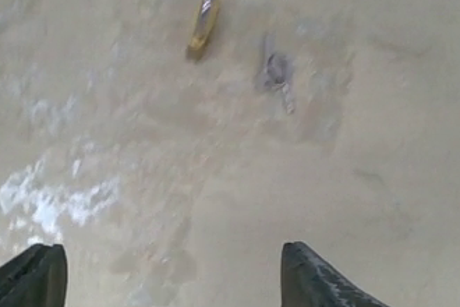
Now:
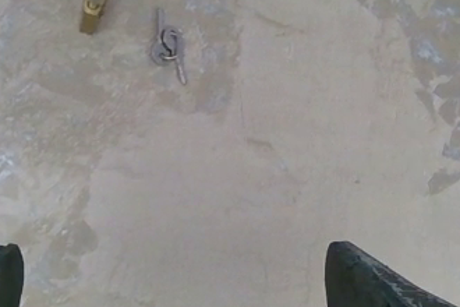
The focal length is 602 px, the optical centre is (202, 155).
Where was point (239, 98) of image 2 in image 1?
[348, 127]
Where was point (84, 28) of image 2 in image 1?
[190, 56]
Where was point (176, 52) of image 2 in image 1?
[283, 79]
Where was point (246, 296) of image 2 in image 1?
out of view
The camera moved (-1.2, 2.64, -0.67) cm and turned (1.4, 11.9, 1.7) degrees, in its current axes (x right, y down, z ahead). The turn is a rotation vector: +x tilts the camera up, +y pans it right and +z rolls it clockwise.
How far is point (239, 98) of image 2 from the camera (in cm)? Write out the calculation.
In image 1: (348, 127)
Lens distortion: small
Corrected for the turn = (348, 127) rotated by (-1.4, -11.9, -1.7) degrees = (220, 140)
Parallax in y = 140 - 98 = 42 px
Pixels from centre = 140 - 155 = -15 px
Depth = (focal length * move down - pixels from centre * move ahead) / parallax = (602 * 2.64 - (-15) * (-0.67)) / 42 = (1589.28 - 10.05) / 42 = 1579.23 / 42 = 37.6 cm
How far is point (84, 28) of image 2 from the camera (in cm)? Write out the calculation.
In image 1: (190, 56)
Lens distortion: small
Corrected for the turn = (190, 56) rotated by (-1.4, -11.9, -1.7) degrees = (60, 71)
Parallax in y = 71 - 28 = 43 px
Pixels from centre = 71 - 155 = -84 px
Depth = (focal length * move down - pixels from centre * move ahead) / parallax = (602 * 2.64 - (-84) * (-0.67)) / 43 = (1589.28 - 56.28) / 43 = 1533 / 43 = 35.7 cm
